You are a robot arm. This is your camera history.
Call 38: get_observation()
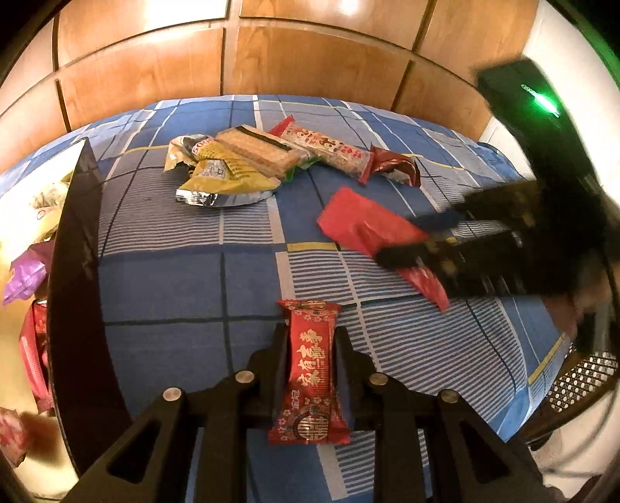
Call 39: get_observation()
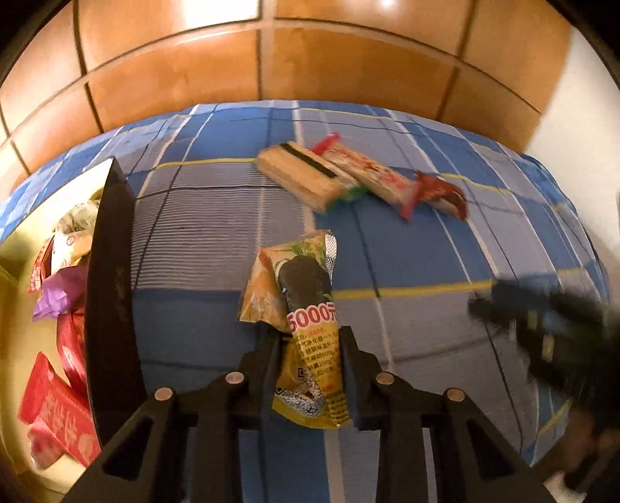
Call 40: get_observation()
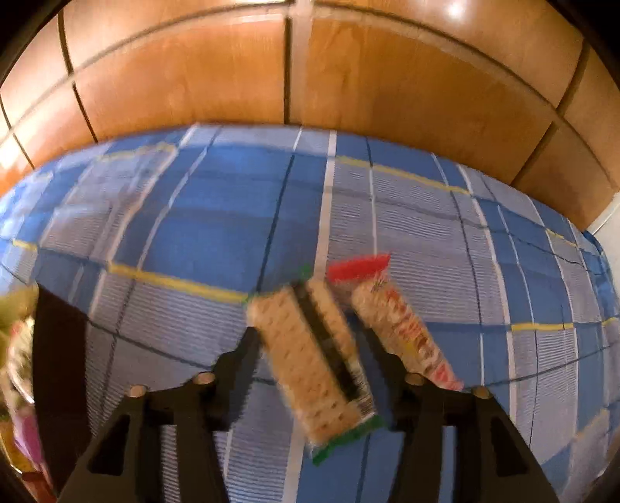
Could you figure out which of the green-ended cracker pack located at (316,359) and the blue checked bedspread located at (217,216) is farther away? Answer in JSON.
{"value": "blue checked bedspread"}

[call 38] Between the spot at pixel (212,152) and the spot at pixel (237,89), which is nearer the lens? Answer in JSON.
{"value": "spot at pixel (212,152)"}

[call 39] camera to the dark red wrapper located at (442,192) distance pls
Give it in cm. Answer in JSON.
{"value_cm": 19.4}

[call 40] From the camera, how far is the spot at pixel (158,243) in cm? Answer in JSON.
{"value_cm": 15.8}

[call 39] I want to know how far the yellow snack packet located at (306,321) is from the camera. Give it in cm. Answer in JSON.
{"value_cm": 10.3}

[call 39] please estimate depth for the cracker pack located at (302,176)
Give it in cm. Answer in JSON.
{"value_cm": 19.3}

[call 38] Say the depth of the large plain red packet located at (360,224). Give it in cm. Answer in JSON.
{"value_cm": 16.3}

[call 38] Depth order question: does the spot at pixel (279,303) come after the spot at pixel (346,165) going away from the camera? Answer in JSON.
{"value": false}

